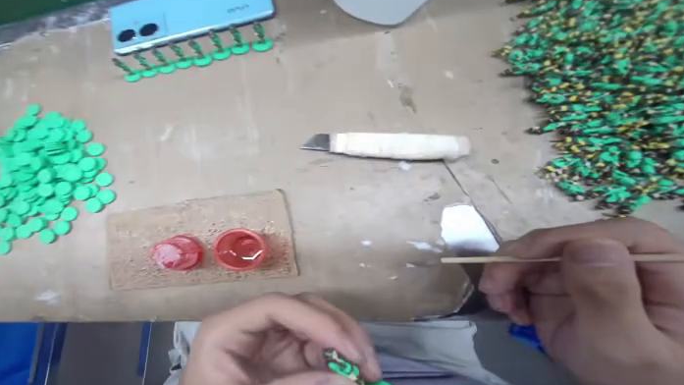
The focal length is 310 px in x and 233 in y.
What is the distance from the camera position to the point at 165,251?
0.19 meters

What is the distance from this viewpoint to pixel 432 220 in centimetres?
25.4

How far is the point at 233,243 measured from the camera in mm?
227

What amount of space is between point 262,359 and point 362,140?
0.665ft

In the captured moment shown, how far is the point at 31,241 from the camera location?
0.690 ft

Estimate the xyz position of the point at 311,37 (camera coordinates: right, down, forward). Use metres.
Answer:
(-0.028, -0.181, 0.285)

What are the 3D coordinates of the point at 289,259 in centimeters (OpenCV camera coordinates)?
(-3.8, 6.7, 23.1)

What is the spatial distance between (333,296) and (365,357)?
105 mm

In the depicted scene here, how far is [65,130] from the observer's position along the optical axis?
0.766ft

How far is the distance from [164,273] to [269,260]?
0.09 m

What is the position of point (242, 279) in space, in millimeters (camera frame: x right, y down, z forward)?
(-74, 90, 225)

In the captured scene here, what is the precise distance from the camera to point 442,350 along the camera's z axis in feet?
1.16

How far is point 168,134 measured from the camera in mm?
250

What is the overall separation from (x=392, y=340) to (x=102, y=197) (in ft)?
1.16

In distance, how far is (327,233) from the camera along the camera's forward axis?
0.24m

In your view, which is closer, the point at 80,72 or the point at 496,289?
the point at 496,289

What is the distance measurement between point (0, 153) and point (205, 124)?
8.56 inches

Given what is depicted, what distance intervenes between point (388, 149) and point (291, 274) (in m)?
0.14

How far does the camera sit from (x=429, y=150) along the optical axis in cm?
25.0
